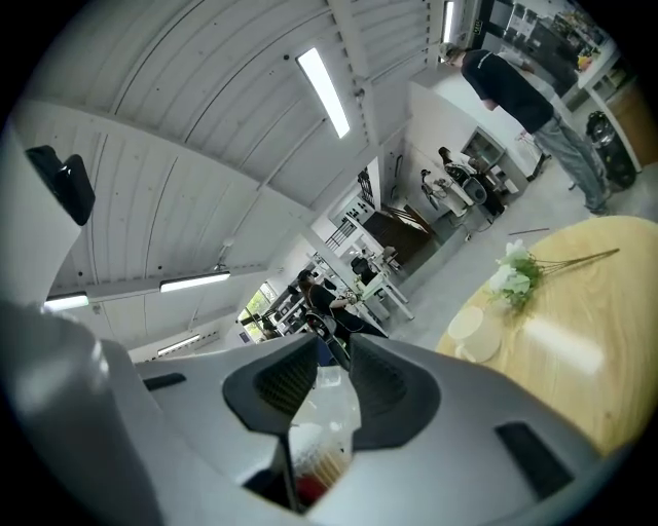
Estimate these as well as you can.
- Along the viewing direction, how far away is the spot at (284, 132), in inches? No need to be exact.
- I'd estimate 62 in.
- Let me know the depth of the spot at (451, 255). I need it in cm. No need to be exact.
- About 271 cm from the camera.
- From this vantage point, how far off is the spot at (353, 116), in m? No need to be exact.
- Its depth is about 2.02 m.
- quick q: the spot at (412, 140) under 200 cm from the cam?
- Nope
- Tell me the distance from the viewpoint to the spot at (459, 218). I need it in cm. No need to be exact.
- Somewhere near 300 cm.
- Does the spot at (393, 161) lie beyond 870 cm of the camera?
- Nope
